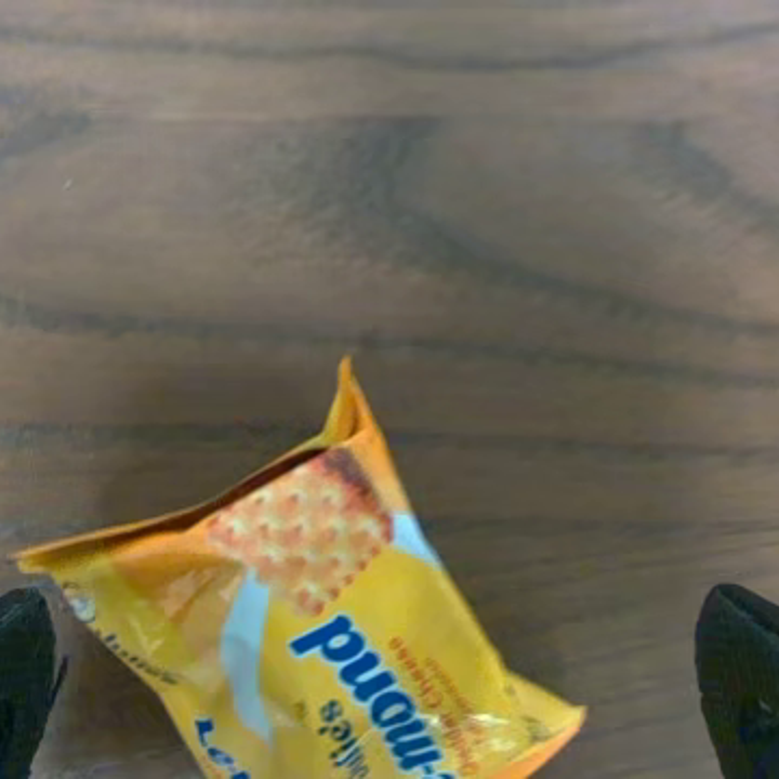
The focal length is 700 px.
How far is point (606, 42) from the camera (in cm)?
17.3
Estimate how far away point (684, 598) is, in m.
0.138
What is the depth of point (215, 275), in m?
0.143
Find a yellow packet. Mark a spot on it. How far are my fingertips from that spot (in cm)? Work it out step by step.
Where the fingertips would meet: pixel (364, 644), depth ≈ 9.5 cm
Yellow packet: pixel (273, 602), depth ≈ 10.0 cm
Ahead = object depth − fingertip depth = 10.0 − 9.5 = 0.5 cm
Right of the fingertips ≈ -1.3 cm
Down from the fingertips ≈ -0.4 cm
Straight-line distance = √(ahead² + right² + down²) = √(0.5² + (-1.3)² + (-0.4)²) = 1.4 cm
